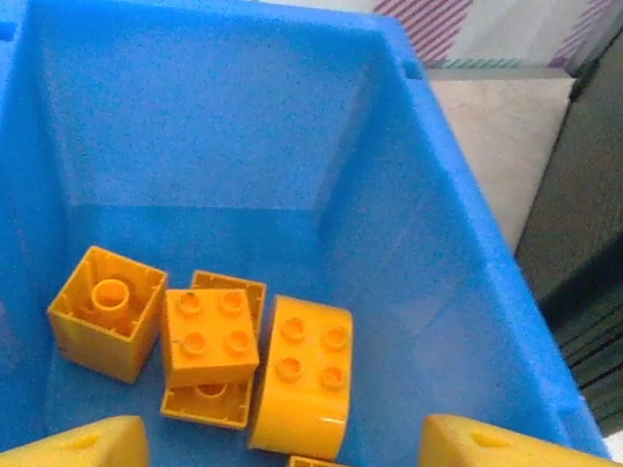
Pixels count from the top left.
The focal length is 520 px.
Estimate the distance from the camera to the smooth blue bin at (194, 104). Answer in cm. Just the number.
22.5
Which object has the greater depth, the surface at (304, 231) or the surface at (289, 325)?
surface at (304, 231)
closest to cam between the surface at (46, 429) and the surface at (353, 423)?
surface at (46, 429)
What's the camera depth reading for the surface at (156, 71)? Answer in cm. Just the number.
20.9
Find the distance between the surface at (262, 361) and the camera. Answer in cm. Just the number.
19.7
